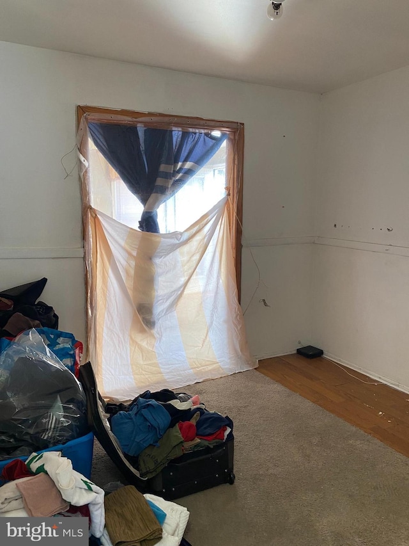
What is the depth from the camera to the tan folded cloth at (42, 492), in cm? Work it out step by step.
Edges: (35, 475), (50, 516)
Physical size across the view ≈ 14.8 cm
Size in pixels = √((50 − 35)² + (516 − 475)²) = 44 px
Focal length ≈ 440 px
Depth = focal length × physical size ÷ size in pixels = 440 × 14.8 ÷ 44 = 148.0 cm
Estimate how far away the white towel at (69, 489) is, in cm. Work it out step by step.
Edges: (30, 455), (104, 531)
Physical size across the view ≈ 37.2 cm
Size in pixels = √((104 − 30)² + (531 − 455)²) = 106 px
Depth = focal length × physical size ÷ size in pixels = 440 × 37.2 ÷ 106 = 154.4 cm
